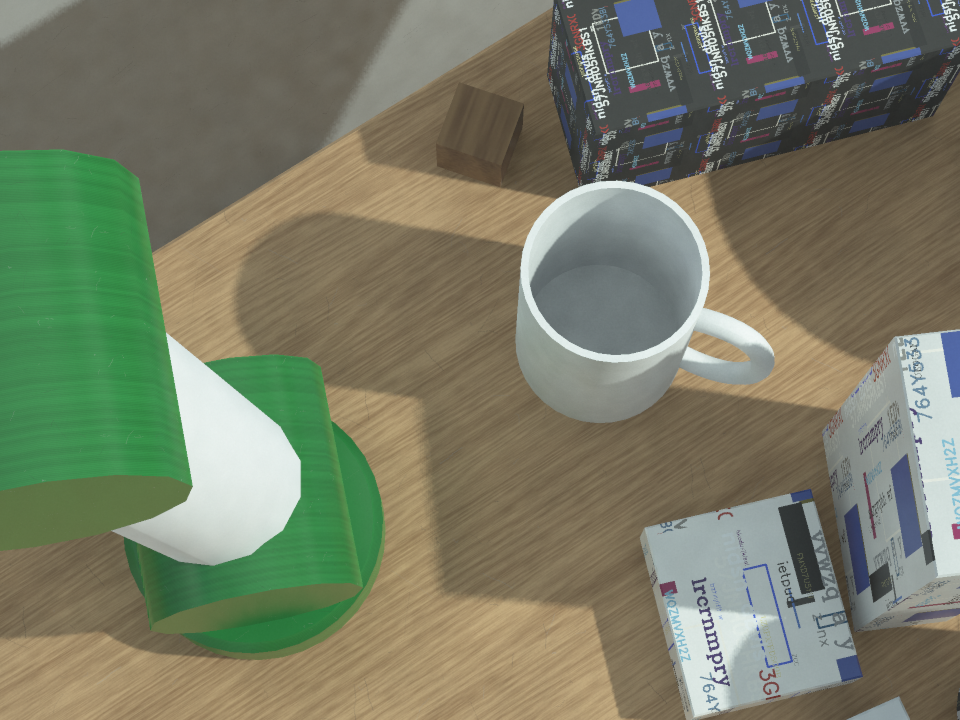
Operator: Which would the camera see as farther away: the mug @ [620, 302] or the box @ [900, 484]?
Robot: mug
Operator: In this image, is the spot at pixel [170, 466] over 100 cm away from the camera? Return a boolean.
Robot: False
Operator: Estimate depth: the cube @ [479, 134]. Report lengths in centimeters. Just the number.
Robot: 94.5
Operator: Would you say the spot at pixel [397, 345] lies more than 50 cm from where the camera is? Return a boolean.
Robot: True
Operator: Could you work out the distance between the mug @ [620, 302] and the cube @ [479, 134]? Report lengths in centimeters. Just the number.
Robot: 9.9
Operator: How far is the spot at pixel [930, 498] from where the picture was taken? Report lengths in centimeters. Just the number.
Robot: 76.5
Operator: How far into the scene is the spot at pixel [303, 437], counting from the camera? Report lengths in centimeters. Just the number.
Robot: 81.9
